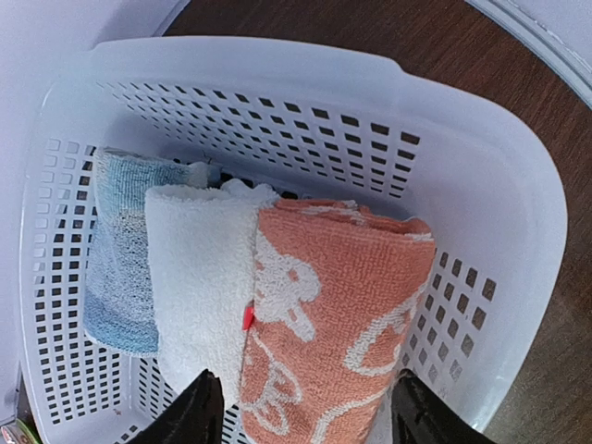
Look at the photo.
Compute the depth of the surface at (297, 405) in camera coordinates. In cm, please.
11.9 cm

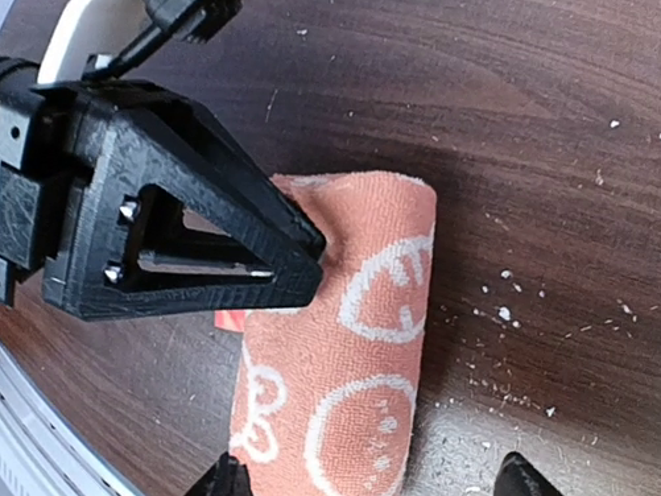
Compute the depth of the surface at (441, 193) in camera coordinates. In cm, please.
18.1 cm

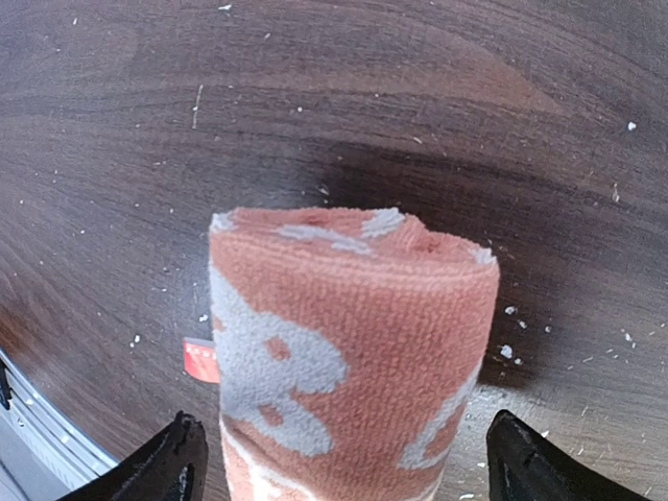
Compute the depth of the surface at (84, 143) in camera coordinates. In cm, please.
14.9 cm

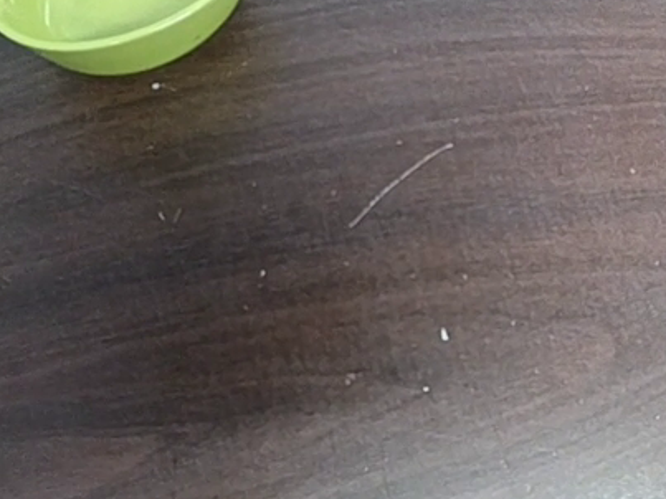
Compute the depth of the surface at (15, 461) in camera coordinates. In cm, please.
18.0 cm

